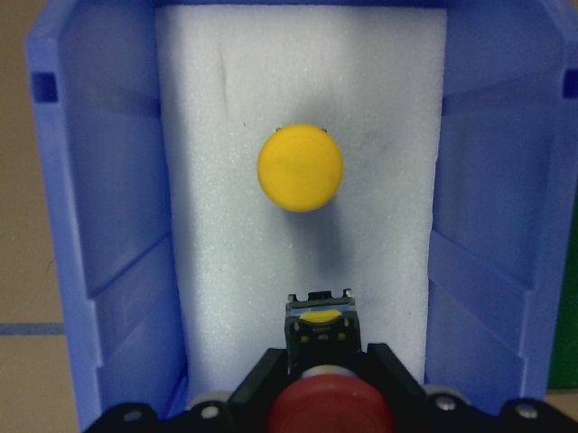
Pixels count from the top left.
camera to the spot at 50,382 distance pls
32.0 cm

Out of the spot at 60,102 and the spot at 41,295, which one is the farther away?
the spot at 41,295

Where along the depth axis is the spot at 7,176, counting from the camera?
28.8 cm

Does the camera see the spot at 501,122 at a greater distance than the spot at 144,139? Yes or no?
no

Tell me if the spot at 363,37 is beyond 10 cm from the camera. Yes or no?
yes

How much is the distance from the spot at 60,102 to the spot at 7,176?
17.8 cm

